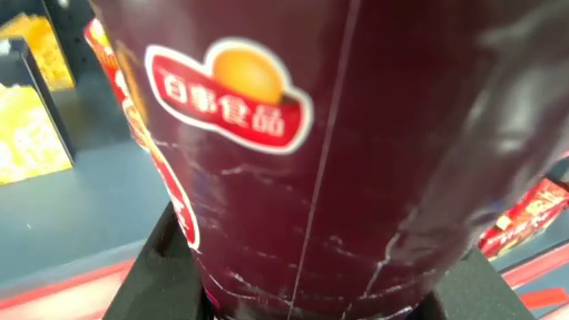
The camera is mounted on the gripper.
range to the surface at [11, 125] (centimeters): 25.7
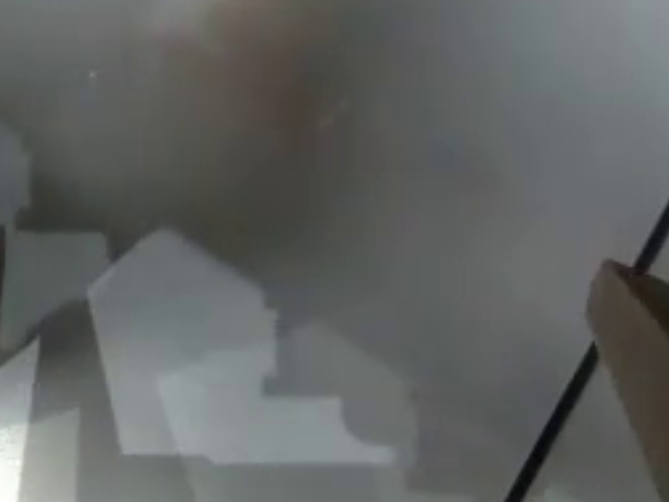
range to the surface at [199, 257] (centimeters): 20.8
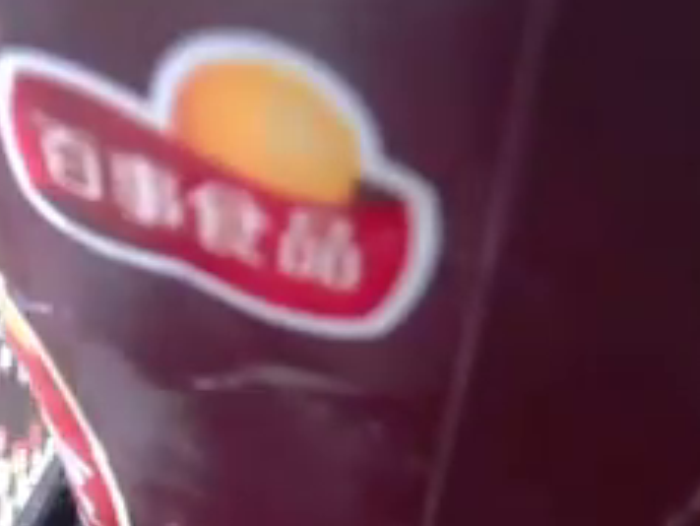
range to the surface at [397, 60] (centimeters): 3.2
